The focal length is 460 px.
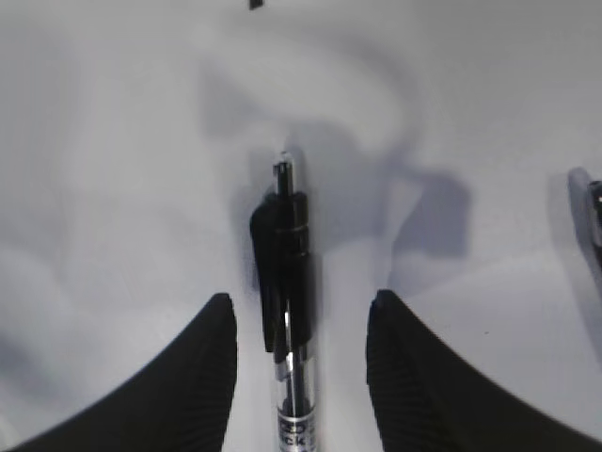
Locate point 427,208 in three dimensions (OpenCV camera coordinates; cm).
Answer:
(3.4, 0.0, 12.5)

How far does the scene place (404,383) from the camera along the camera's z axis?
0.09 m

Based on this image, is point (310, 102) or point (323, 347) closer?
point (310, 102)

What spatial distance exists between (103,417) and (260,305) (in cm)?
7.3

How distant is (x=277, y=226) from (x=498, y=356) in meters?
0.08

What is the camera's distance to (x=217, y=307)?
0.346 ft

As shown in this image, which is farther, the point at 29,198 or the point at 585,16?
the point at 29,198

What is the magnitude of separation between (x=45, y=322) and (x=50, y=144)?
57 mm

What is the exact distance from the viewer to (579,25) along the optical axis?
110mm

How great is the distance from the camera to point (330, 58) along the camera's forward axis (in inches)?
4.60

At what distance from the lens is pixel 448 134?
0.392 ft

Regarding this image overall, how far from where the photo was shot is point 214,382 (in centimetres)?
9.4

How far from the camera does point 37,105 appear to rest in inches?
4.99

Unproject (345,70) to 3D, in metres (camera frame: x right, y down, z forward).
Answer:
(0.011, -0.035, 0.117)

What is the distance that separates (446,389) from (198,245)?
0.270 ft

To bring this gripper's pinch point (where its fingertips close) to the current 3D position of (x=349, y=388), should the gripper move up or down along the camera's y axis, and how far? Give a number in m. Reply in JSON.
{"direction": "down", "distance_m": 0.030}

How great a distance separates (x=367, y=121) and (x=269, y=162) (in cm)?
2.8

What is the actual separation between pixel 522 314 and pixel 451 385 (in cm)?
6.8

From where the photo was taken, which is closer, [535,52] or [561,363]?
[535,52]

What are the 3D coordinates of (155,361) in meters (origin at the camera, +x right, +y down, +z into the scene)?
(-0.027, 0.028, 0.085)

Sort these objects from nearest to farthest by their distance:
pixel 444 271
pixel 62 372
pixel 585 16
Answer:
pixel 585 16
pixel 444 271
pixel 62 372

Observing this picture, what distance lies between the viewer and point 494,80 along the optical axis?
0.378ft

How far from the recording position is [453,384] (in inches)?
3.00

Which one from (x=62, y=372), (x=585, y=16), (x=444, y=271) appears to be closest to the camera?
(x=585, y=16)

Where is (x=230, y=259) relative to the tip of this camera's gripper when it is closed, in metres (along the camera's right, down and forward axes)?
(-0.020, -0.011, 0.014)

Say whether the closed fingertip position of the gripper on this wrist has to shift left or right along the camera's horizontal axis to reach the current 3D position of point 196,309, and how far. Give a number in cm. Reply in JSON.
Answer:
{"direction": "left", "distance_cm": 3.1}

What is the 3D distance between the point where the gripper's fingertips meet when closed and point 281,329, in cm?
1.2
